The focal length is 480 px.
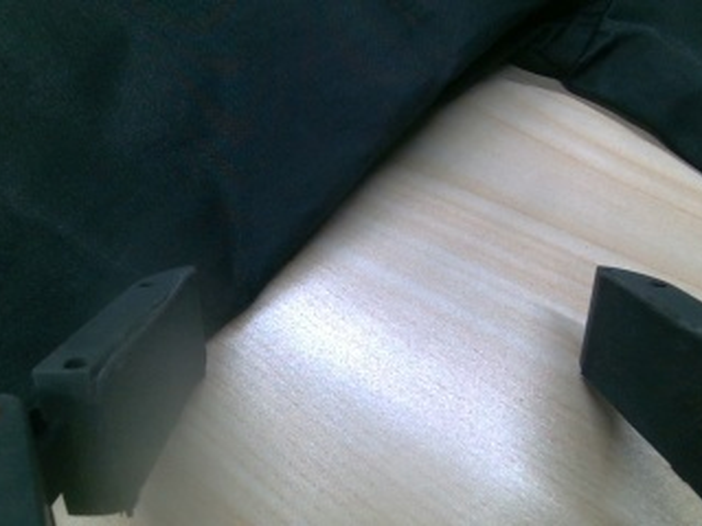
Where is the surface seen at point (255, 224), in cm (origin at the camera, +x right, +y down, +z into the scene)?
(-2.9, -1.2, 14.3)

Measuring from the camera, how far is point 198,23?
0.458 ft

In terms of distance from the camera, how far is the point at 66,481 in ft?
0.217

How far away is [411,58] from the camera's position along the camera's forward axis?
0.161 meters

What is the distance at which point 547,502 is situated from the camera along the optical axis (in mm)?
120

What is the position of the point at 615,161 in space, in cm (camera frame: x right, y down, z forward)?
(9.5, -3.7, 17.1)

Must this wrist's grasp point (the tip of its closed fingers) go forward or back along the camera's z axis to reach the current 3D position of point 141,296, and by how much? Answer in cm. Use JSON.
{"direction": "back", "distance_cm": 2.6}

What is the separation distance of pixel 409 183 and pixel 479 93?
0.053 m

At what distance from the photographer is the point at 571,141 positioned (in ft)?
0.575

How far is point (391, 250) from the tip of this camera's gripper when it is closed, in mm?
40

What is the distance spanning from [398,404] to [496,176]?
0.287 ft

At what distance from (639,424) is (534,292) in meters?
0.063

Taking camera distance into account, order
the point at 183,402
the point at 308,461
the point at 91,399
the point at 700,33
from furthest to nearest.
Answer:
the point at 700,33 > the point at 308,461 > the point at 183,402 > the point at 91,399

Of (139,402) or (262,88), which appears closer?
(139,402)

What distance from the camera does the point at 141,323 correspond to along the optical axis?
0.077m

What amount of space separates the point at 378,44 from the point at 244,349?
4.24 inches

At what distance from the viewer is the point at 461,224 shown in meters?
0.159

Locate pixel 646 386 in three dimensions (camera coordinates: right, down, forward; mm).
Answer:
(53, 22, 85)

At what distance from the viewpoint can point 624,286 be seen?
0.295 feet

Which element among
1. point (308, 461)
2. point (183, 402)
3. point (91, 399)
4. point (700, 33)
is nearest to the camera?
point (91, 399)

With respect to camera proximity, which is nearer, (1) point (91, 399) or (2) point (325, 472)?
(1) point (91, 399)

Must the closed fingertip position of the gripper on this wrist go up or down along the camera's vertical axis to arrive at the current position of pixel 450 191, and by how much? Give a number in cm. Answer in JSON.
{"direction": "up", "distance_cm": 3.3}

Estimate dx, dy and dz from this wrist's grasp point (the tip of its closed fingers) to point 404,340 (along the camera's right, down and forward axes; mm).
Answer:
(7, 14, 28)

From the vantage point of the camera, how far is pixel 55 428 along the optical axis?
0.209 ft

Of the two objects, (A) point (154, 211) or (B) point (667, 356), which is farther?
(A) point (154, 211)

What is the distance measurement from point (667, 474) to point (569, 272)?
6.4 centimetres
